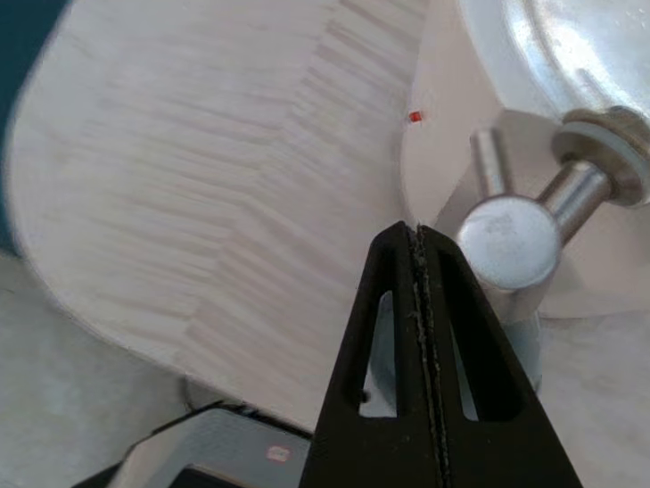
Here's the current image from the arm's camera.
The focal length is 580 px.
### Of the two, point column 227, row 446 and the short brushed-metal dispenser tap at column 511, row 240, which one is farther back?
Point column 227, row 446

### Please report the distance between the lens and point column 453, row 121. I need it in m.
0.22 m

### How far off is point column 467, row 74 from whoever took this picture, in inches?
7 in

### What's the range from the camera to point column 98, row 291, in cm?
41 cm

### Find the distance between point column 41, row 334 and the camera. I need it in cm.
124 cm

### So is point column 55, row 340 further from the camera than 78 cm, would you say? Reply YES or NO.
YES

